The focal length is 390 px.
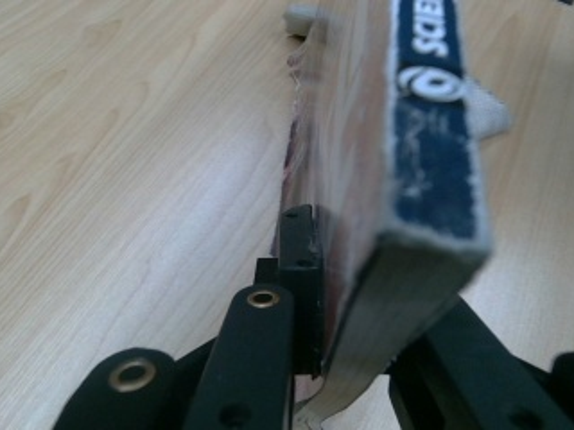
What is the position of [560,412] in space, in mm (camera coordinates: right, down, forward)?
(34, 25, 49)

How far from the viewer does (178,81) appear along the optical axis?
29.7 cm

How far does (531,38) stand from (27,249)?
1.442 feet

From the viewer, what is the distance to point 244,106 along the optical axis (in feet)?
0.95

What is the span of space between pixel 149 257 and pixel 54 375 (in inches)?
2.97

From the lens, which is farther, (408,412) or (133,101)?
(133,101)

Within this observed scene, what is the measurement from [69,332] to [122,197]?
3.33 inches

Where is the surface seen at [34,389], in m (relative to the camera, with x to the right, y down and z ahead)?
(-0.126, 0.087, 0.192)

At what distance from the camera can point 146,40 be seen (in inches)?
12.46

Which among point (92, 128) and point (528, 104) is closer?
point (92, 128)

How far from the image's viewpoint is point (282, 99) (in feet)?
0.97

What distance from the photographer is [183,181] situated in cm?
25.5

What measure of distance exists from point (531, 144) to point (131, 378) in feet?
1.07

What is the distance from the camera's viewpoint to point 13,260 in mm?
222

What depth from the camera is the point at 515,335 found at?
0.734ft

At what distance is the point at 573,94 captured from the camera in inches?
12.80

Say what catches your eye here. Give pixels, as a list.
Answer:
- book (431, 153)
